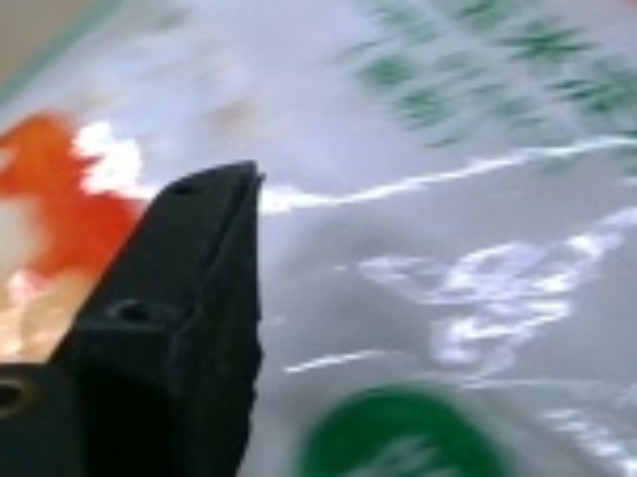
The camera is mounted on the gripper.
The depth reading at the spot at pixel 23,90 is 13.8 cm.
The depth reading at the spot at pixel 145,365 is 6.7 cm.
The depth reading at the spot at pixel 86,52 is 13.8 cm.
